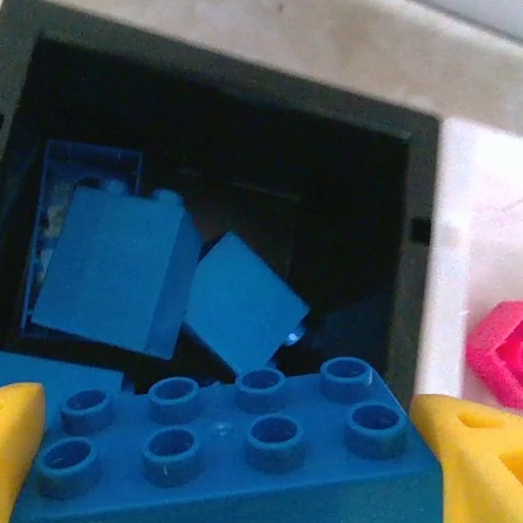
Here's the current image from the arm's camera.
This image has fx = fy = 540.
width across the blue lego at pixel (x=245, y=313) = 37 millimetres
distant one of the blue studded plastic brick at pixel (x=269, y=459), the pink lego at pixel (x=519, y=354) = The pink lego
